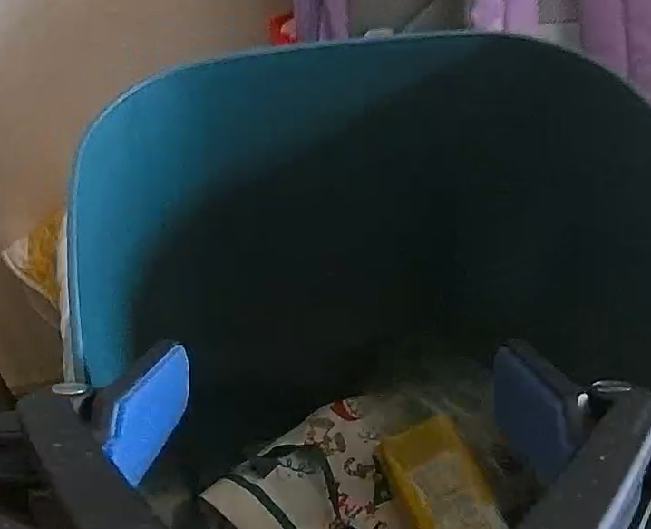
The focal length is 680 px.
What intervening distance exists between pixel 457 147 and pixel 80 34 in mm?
345

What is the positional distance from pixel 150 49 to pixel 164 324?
31.4cm

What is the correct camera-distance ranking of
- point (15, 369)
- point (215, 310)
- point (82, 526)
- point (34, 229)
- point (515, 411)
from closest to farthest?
point (82, 526), point (515, 411), point (215, 310), point (34, 229), point (15, 369)

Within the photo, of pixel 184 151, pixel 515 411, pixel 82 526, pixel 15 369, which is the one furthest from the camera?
pixel 15 369

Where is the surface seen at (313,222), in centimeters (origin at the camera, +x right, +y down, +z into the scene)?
(-0.6, -2.0, 33.4)

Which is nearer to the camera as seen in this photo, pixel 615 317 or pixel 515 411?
pixel 515 411

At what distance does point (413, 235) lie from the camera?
14.10 inches

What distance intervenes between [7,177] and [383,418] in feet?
1.344

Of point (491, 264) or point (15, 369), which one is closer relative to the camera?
point (491, 264)

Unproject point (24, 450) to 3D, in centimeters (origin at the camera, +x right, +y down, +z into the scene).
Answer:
(-4.1, 2.6, 8.4)

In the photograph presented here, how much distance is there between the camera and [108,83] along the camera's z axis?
54.4 centimetres

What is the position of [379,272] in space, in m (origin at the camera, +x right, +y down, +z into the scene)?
(0.029, 0.005, 0.371)

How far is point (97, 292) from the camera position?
0.684 ft

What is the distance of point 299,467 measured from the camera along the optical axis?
0.393 metres

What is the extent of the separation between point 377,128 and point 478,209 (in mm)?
77

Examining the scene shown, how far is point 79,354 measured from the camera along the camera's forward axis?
0.150m

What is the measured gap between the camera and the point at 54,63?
0.514 metres

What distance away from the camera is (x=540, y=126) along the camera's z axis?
299mm

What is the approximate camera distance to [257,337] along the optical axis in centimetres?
36.4

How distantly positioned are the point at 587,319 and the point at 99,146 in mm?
231

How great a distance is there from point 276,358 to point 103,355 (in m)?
0.193

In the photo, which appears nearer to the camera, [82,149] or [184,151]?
[82,149]

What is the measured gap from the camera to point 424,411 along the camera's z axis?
396 millimetres
